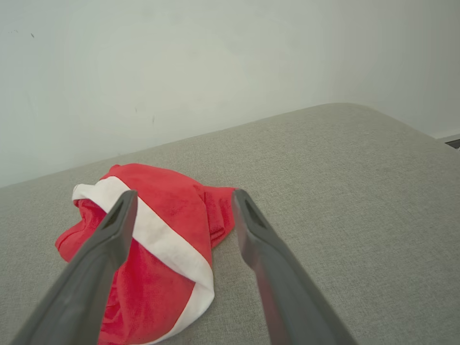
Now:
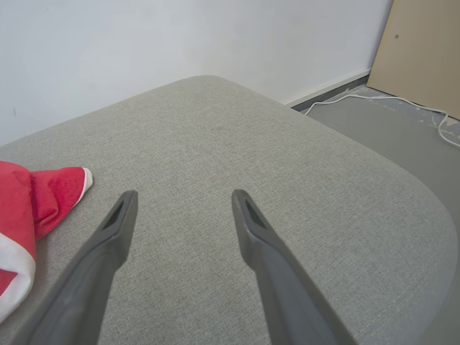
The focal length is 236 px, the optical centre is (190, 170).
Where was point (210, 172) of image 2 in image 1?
[385, 222]
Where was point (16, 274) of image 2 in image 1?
[195, 285]
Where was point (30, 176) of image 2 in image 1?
[203, 191]
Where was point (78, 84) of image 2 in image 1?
[212, 101]
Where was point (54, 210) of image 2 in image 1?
[222, 228]
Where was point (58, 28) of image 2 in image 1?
[207, 50]
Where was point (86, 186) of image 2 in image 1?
hidden
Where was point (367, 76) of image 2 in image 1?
out of view
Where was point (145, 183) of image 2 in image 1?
[306, 219]
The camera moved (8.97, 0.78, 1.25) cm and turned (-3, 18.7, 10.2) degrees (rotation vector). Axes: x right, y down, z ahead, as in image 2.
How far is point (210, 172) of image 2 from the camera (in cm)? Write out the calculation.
In image 1: (385, 222)
Lens distortion: too large to triangulate
Depth ≈ 25.9 cm
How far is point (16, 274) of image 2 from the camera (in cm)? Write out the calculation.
In image 1: (195, 285)
Lens distortion: too large to triangulate
Depth ≈ 17.0 cm
